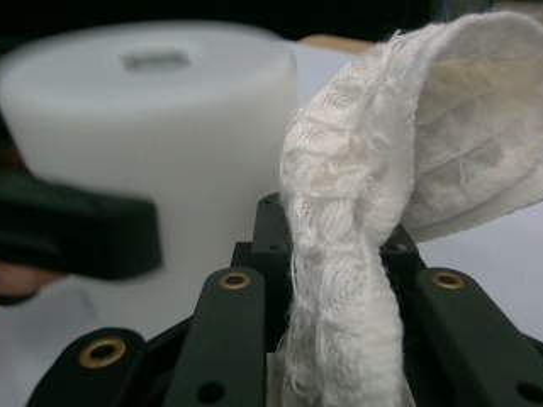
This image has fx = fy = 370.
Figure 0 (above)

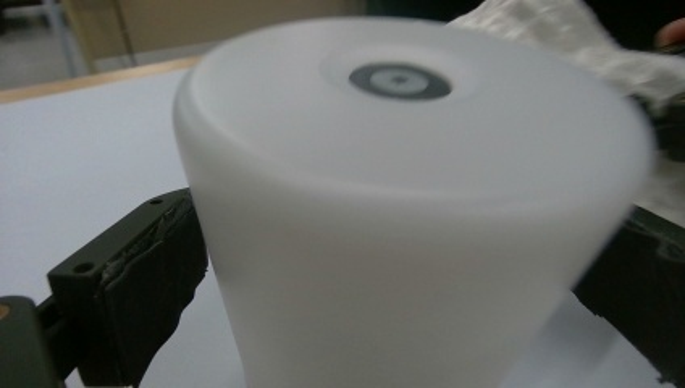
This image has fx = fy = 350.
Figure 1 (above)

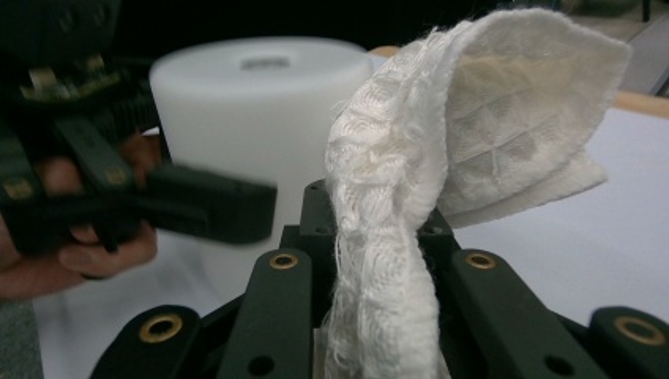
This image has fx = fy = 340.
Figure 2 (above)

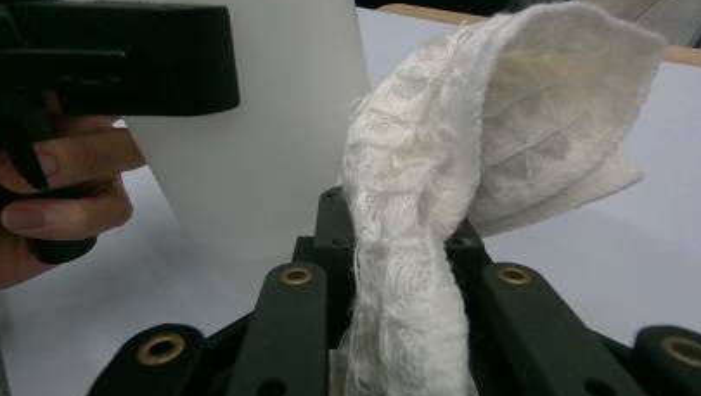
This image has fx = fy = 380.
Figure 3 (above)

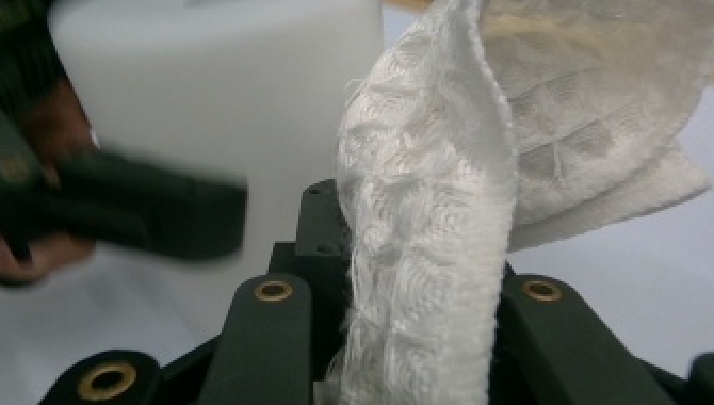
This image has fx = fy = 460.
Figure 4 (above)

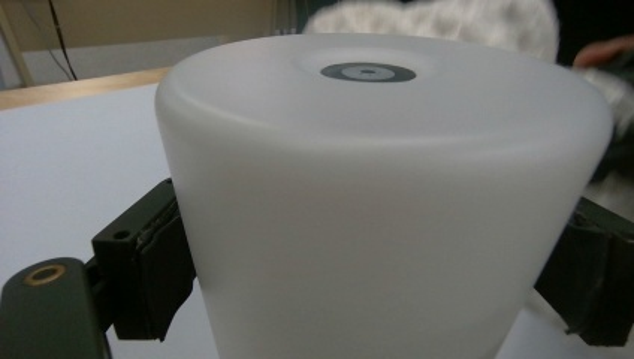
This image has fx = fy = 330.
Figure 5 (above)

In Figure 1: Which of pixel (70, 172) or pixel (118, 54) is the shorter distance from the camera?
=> pixel (70, 172)
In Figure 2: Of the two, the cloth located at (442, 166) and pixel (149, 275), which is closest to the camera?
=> cloth located at (442, 166)
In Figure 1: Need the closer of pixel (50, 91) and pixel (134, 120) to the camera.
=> pixel (134, 120)
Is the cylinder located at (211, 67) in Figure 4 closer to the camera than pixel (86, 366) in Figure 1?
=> No.
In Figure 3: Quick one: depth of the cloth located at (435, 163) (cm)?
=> 8.0
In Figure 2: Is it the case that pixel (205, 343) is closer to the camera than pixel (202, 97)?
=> Yes.
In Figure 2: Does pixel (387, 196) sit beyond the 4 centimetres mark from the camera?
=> Yes.
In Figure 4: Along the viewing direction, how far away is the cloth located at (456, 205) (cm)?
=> 6.8
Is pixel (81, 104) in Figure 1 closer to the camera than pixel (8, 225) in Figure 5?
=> No.
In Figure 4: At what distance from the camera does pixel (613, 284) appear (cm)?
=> 22.9
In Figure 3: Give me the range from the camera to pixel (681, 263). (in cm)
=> 18.7
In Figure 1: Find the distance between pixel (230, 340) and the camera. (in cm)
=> 15.0
